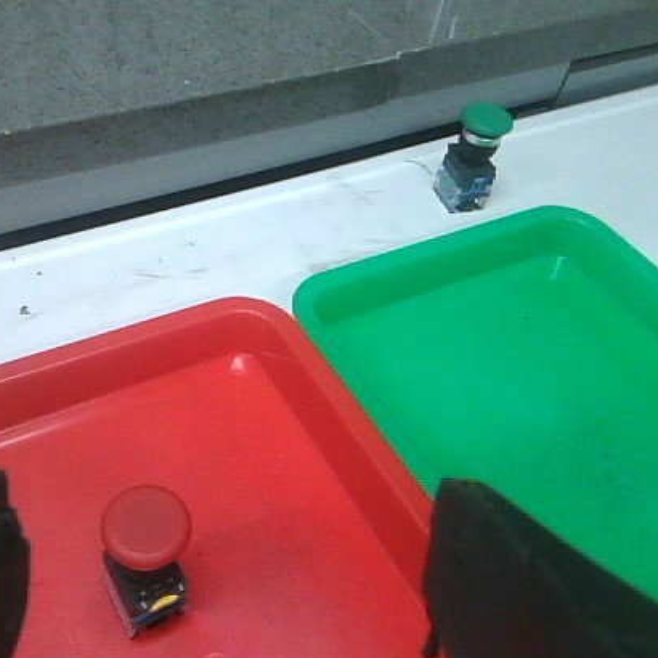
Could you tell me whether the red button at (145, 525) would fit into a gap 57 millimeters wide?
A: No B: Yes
B
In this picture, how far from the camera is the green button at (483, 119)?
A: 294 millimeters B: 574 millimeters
B
